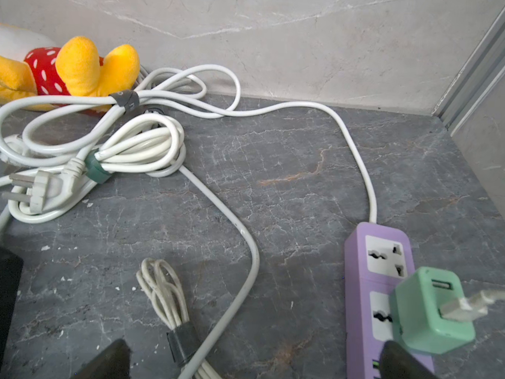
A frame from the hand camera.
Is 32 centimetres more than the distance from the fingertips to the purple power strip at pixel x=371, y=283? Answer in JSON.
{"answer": true}
